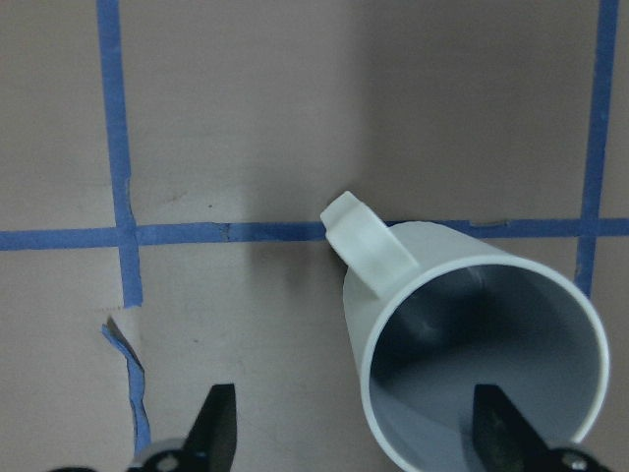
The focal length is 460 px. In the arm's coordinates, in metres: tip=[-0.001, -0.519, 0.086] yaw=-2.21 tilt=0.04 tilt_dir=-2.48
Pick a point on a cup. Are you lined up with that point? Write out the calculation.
Cup: at (450, 314)
Spot straight below the gripper: (335, 326)
Gap right in the picture ≈ 0.061 m
Gap up in the picture ≈ 0.005 m
Picture right, in the arm's axes = (cos(yaw), sin(yaw)) = (cos(-2.21), sin(-2.21)) = (-0.597, -0.803)
Picture up, in the arm's axes = (-sin(yaw), cos(yaw)) = (0.803, -0.597)
Move = gap right × picture right + gap up × picture up = 0.061 × (-0.597, -0.803) + 0.005 × (0.803, -0.597) = (-0.032, -0.052) m
New position = tip + move = (-0.001, -0.519) + (-0.032, -0.052) = (-0.033, -0.571) m
Length of the move = √((-0.032)² + (-0.052)²) = 0.061 m
Lined up (within 0.02 m)? 0.061 ≥ 0.02, so no
